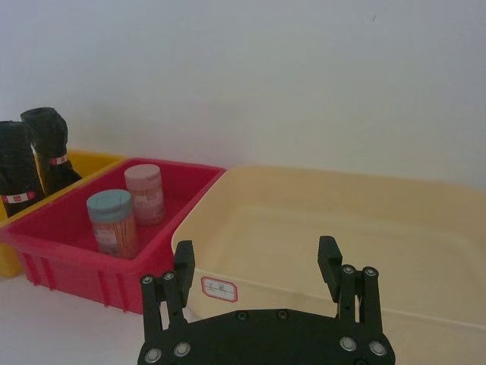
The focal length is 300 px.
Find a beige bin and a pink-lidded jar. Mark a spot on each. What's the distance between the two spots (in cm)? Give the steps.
Beige bin: at (255, 227), depth ≈ 44.2 cm
Pink-lidded jar: at (142, 178), depth ≈ 40.7 cm
Gap across the image ≈ 17.2 cm
Depth gap = 44.2 − 40.7 = 3.5 cm
Total distance = √(gap across the image² + depth gap²) = √(17.2² + 3.5²) = 17.6 cm
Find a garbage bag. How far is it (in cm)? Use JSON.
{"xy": [20, 188], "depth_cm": 36.3}
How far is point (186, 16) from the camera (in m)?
0.408
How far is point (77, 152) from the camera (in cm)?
53.5
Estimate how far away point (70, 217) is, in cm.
38.6
